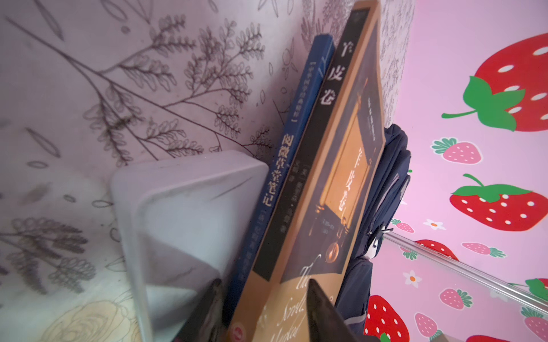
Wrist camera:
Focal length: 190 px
Q: Can you estimate how far point 281,214 is from point 214,314? Report lengths in cm. Answer in JSON.
A: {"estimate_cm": 4.5}
Q: Give me the range from the camera to point 132,106. Report lengths in cm. Answer in JSON.
A: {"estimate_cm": 6.8}
Q: Does the camera see point 214,82 from a shorter distance than point 327,219? Answer in JSON.
A: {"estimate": true}
Q: How far apart, point to point, are point 108,233 and point 132,106? Report lengths in cm. Answer in JSON.
A: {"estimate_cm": 4.6}
Q: Any idea how far point 228,320 is from point 327,219? Report lengths in cm. Answer in JSON.
A: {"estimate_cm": 7.3}
Q: How far is point 214,314 from me, looking through this camera? Report lengths in cm. Answer in JSON.
A: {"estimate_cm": 7.4}
Q: At what distance from the camera does point 228,320 appear? Report lengths in cm. Answer in JSON.
A: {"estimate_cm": 8.9}
Q: From where this photo was taken, how far away is point 108,233? Report lengths in cm. Answer in JSON.
A: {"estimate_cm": 7.4}
